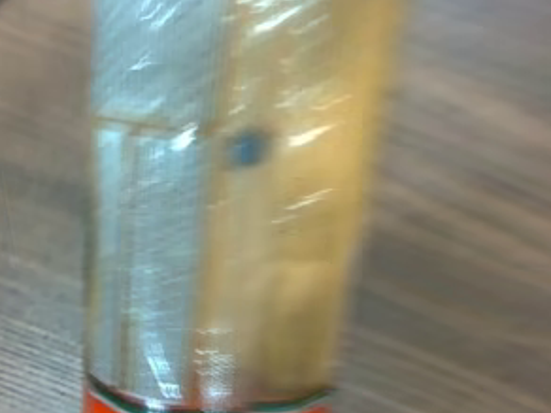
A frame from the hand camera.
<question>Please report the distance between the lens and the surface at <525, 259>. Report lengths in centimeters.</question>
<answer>The surface at <525, 259> lies at roughly 20.1 centimeters from the camera.</answer>
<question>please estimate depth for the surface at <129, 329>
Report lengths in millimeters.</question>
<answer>Seen from the camera, the surface at <129, 329> lies at a depth of 208 millimeters.</answer>
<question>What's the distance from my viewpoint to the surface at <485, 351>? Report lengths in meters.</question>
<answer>Looking through the camera, the surface at <485, 351> is about 0.209 meters away.</answer>
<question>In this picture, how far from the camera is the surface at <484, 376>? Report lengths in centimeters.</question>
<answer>The distance from the camera to the surface at <484, 376> is 21.1 centimeters.</answer>
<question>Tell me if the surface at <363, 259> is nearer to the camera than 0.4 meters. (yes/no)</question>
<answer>Yes</answer>
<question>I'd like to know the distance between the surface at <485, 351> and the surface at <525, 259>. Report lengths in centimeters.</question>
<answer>As the crow flies, the surface at <485, 351> to the surface at <525, 259> is 3.4 centimeters.</answer>
